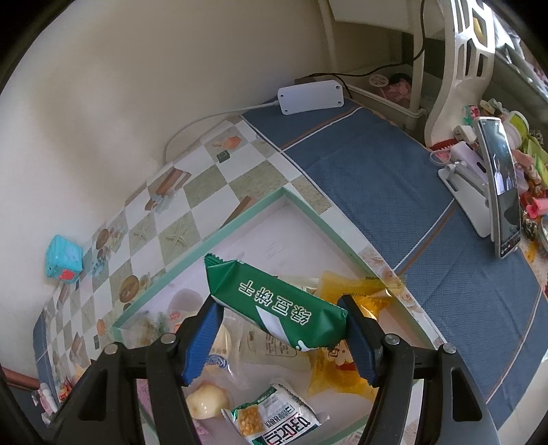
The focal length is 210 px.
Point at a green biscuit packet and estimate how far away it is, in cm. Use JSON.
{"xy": [305, 322], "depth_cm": 9.1}
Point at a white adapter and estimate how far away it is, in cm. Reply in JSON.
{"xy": [322, 94], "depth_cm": 30.5}
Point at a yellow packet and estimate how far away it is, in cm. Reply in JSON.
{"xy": [334, 368], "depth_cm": 12.8}
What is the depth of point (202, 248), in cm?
22.0
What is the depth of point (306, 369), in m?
0.164
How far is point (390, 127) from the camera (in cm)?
27.2
